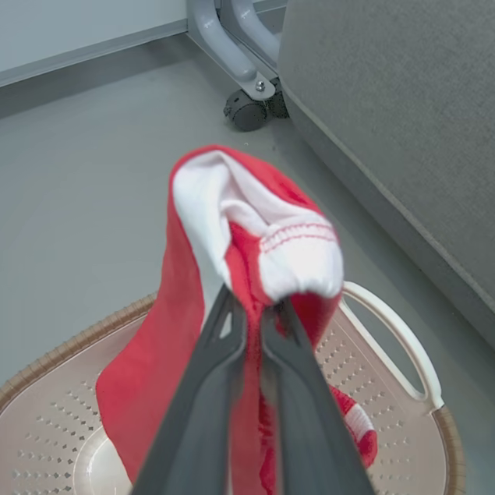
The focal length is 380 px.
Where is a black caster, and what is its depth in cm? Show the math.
Location: (243, 110)
Endpoints: (227, 101), (263, 123)
Apparent span = √((263 - 227)² + (123 - 101)²) = 42 px
Physical span ≈ 6.2 cm
Distance from the camera = focal length · physical span / apparent span = 380 · 6.2 / 42 = 56.1 cm
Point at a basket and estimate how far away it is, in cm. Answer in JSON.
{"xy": [42, 486], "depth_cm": 28.4}
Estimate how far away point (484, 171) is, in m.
0.29
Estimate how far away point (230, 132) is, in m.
0.58
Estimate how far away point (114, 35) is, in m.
0.54
